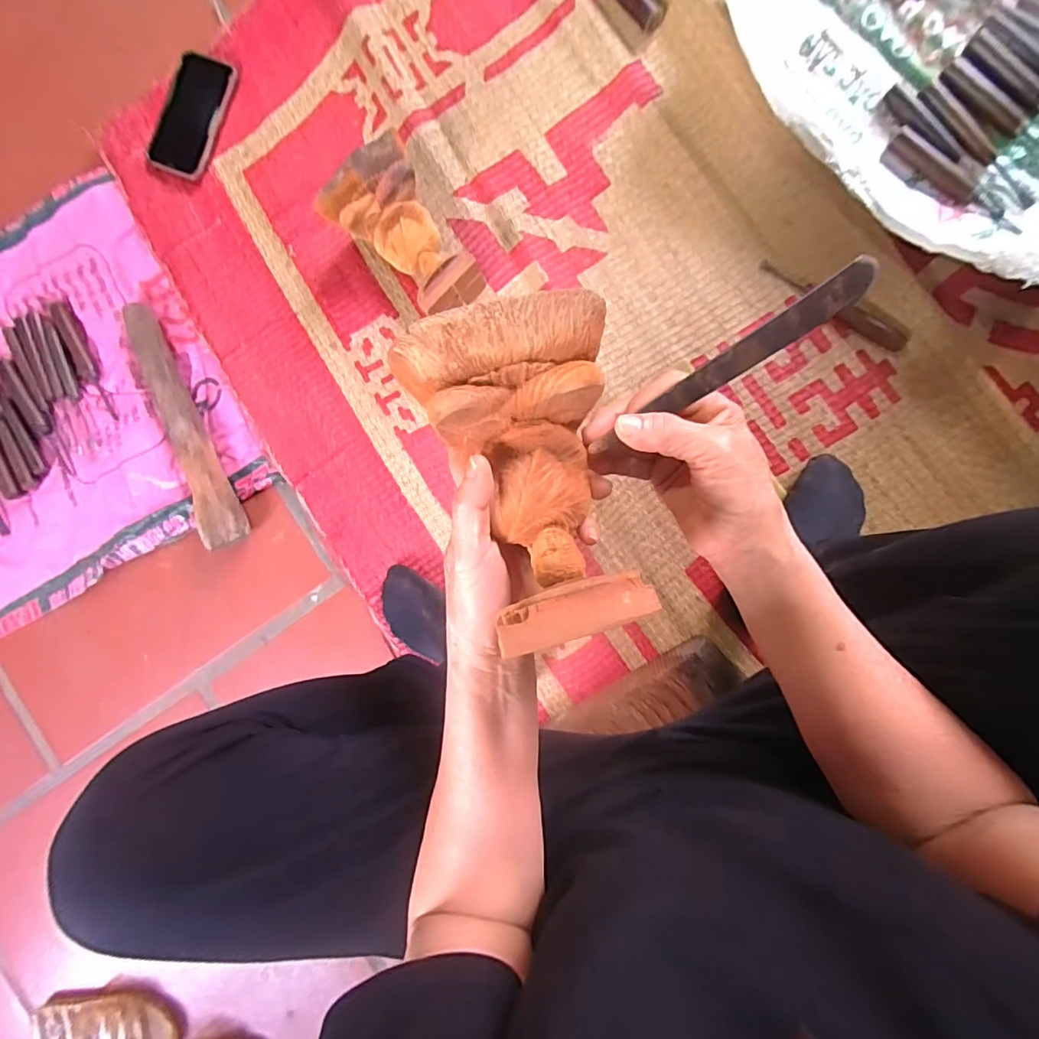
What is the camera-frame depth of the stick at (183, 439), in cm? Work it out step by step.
Edge pixels: (138, 301), (230, 545)
Physical size parallel to the image plane ≈ 33.0 cm
Size in the image = √((230 − 138)² + (545 − 301)²) = 261 px
Focal length ≈ 520 px
Distance = focal length × physical size / size in the image = 520 × 33.0 / 261 = 65.7 cm
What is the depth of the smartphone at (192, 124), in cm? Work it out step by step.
Edge pixels: (214, 57), (169, 174)
Physical size parallel to the image plane ≈ 15.8 cm
Size in the image = √((214 − 169)² + (174 − 57)²) = 125 px
Distance = focal length × physical size / size in the image = 520 × 15.8 / 125 = 65.7 cm
